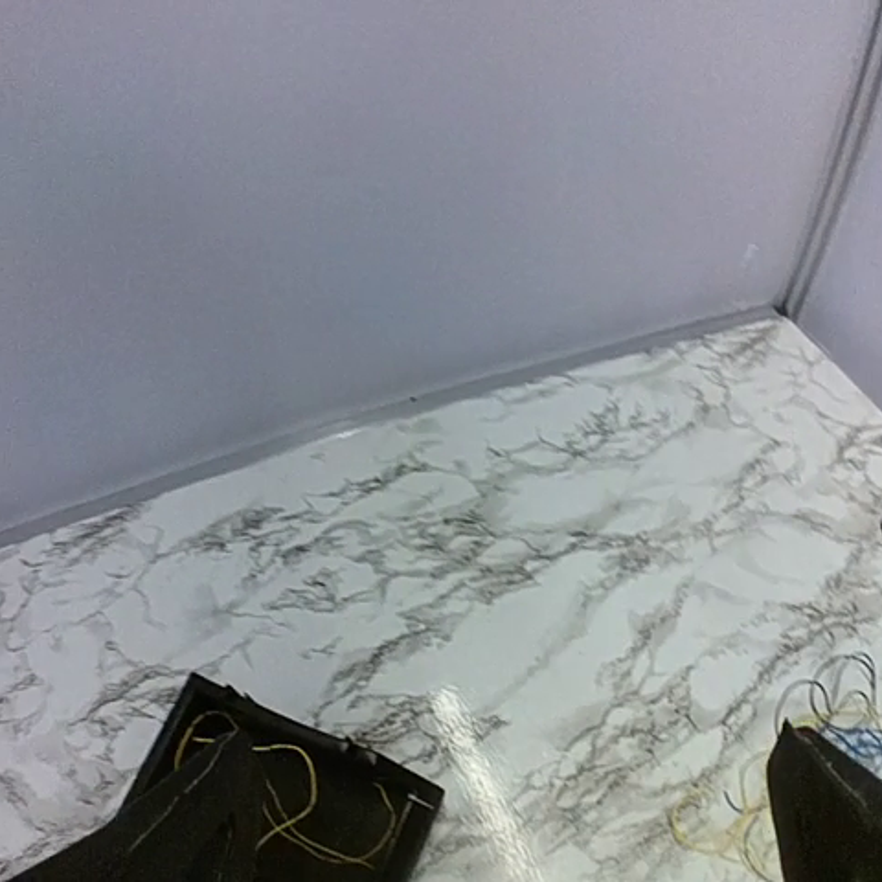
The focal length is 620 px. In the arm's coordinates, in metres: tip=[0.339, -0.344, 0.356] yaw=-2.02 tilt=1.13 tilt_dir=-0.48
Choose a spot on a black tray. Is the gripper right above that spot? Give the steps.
Black tray: pixel (348, 818)
Where the gripper would land: (478, 861)
Offset right in the picture: about -0.091 m
Offset up in the picture: about 0.025 m
Picture right, in the arm's axes = (cos(yaw), sin(yaw)) = (cos(-2.02), sin(-2.02)) = (-0.434, -0.901)
Picture up, in the arm's axes = (-sin(yaw), cos(yaw)) = (0.901, -0.434)
Move = offset right * picture right + offset up * picture up = -0.091 * (-0.434, -0.901) + 0.025 * (0.901, -0.434) = (0.062, 0.071) m
New position = tip + move = (0.339, -0.344) + (0.062, 0.071) = (0.401, -0.273) m
Distance to move = sqrt(0.062^2 + 0.071^2) = 0.094 m
Lined up (within 0.02 m)? 0.094 >= 0.02, so no
